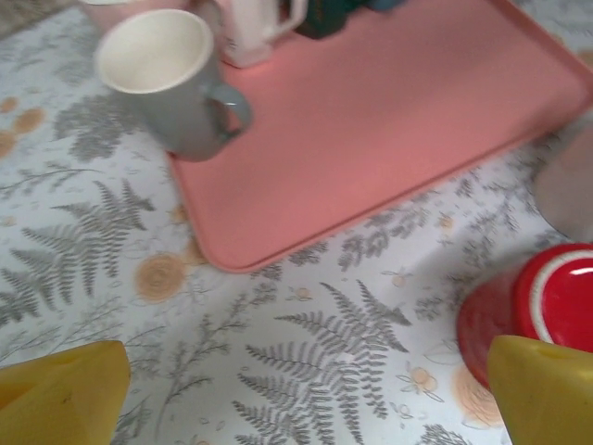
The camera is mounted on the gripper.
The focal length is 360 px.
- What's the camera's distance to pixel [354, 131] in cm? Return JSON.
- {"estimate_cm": 33.0}
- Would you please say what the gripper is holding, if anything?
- The gripper isn't holding anything.
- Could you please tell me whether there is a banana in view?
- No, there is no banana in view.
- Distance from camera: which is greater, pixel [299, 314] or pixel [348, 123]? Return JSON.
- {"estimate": "pixel [348, 123]"}
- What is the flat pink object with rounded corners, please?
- A tray
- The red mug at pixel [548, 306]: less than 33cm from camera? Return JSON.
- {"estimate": true}
